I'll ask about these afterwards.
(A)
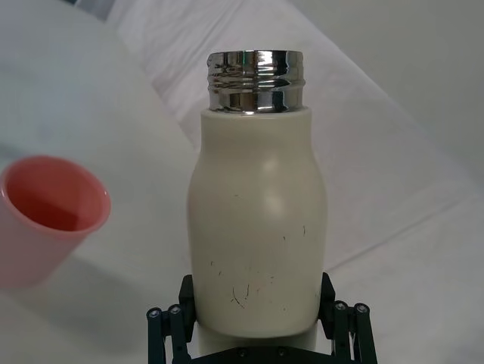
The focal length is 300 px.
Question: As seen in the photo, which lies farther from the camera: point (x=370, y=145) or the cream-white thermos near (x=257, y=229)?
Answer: Point (x=370, y=145)

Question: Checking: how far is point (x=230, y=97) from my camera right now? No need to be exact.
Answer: 115 mm

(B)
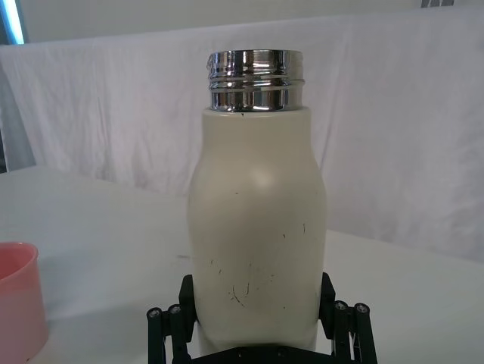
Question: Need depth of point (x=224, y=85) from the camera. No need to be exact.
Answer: 115 mm

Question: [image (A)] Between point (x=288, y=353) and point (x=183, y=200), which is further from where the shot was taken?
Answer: Point (x=183, y=200)

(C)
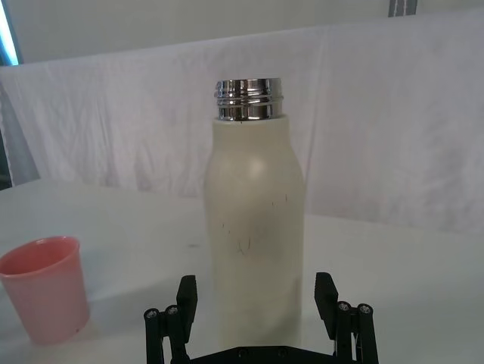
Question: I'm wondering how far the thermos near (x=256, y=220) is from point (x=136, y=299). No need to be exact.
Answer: 232 mm

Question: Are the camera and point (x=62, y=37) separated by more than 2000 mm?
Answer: No

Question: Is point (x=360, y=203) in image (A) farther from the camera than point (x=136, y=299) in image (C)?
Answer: Yes

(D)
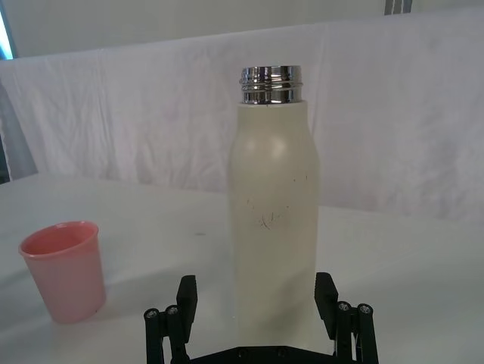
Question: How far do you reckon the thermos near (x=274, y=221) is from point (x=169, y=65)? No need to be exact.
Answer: 560 mm

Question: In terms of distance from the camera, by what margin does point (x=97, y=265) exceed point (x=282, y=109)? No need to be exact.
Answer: 117 mm

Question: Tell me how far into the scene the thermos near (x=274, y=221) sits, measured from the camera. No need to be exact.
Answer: 195 mm

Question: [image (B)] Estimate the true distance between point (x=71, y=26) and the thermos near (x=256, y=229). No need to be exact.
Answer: 1214 mm

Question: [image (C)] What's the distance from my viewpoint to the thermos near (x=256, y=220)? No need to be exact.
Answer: 173 mm

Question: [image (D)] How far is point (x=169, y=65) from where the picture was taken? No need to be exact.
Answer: 642 mm

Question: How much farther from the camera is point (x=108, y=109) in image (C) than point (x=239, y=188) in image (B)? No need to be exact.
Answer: 618 mm

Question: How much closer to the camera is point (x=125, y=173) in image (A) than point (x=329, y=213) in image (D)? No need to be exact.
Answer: 112 mm

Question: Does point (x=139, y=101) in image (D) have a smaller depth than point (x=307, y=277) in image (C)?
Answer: No

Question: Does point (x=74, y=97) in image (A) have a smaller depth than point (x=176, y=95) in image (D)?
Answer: Yes

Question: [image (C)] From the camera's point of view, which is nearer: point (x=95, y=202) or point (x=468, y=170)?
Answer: Point (x=468, y=170)

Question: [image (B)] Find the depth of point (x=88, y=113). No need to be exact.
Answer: 730 mm

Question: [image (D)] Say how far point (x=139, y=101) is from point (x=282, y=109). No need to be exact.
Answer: 606 mm

